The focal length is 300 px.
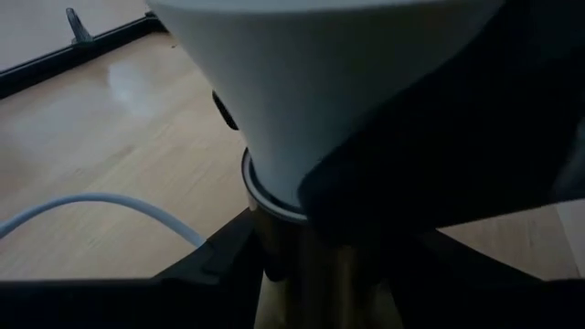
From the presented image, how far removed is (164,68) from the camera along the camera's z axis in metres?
0.32

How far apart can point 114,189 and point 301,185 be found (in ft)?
0.51

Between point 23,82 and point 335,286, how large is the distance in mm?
387

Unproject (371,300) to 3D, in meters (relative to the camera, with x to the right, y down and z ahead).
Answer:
(0.025, 0.043, 0.095)

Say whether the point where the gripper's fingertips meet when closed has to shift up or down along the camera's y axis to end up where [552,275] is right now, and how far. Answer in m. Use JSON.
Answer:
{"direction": "down", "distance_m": 0.023}

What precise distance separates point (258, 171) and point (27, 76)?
371 millimetres

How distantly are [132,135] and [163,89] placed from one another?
7.7 cm

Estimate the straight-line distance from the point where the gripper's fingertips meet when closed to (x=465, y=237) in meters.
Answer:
0.07

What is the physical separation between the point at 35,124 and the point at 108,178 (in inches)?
5.04

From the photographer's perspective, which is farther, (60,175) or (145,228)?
(60,175)

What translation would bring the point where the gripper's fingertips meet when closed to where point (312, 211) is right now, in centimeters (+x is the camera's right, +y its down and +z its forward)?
(-0.6, -1.0, -4.6)

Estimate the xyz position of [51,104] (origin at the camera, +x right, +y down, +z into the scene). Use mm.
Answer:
(-227, -58, 273)

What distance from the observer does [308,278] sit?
0.08 metres

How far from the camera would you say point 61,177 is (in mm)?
186

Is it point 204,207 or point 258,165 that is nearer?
point 258,165

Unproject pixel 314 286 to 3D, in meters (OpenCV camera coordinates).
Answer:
(0.005, 0.033, 0.080)

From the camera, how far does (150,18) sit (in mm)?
438

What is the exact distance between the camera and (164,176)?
0.585ft

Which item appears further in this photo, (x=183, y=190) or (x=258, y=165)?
(x=183, y=190)

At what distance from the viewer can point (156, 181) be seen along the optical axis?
17.6cm

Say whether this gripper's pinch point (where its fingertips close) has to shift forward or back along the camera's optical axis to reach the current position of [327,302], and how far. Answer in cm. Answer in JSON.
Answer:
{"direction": "back", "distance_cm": 2.6}

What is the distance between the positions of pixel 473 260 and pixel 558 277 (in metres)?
0.08

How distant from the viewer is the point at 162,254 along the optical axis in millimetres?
136

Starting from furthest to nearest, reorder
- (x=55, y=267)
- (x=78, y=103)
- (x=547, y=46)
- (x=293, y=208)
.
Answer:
(x=78, y=103) > (x=55, y=267) > (x=293, y=208) > (x=547, y=46)

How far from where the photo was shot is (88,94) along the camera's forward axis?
11.11 inches

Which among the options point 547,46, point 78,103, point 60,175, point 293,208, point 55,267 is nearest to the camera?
point 547,46

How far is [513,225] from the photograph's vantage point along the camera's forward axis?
0.13 m
